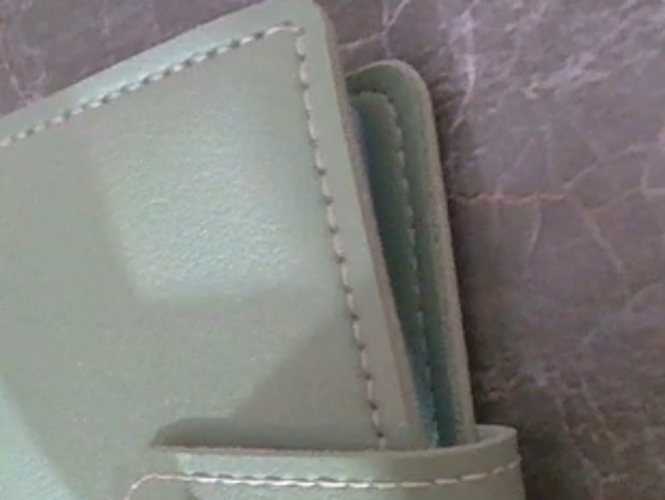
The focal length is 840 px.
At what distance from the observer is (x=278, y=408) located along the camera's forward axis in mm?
85

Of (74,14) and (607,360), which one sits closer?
(607,360)

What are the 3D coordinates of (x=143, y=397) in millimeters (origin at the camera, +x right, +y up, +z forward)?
(-21, -16, 95)

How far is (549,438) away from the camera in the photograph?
0.088m

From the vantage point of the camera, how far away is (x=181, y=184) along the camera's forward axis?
0.091 meters

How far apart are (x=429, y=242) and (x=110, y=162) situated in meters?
0.036

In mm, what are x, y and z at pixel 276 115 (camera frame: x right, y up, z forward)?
(-5, 13, 86)

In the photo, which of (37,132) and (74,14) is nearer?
(37,132)

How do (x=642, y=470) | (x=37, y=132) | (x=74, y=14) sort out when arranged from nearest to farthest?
1. (x=642, y=470)
2. (x=37, y=132)
3. (x=74, y=14)

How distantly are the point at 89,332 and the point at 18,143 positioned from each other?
0.024 metres

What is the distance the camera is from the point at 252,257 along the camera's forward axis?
87 millimetres

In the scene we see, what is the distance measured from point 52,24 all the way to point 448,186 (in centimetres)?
6.8

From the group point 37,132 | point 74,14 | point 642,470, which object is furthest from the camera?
point 74,14

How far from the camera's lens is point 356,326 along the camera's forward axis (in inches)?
3.19

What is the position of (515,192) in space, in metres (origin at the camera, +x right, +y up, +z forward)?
(0.020, 0.006, 0.090)

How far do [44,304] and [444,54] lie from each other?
5.5 cm

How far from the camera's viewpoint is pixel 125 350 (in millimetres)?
96

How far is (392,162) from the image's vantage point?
9.0 centimetres

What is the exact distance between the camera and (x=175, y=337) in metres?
0.092

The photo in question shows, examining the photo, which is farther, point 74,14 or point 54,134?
point 74,14

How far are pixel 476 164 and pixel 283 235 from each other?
2.3 cm

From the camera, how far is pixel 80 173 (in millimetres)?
99

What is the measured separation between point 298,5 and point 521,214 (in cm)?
3.1
